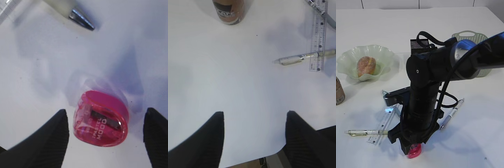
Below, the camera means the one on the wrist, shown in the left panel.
need to line up on the pink pencil sharpener at (100,123), how much each way
Report lengths in mm. Number only. Count left and up as positive. 3, -6
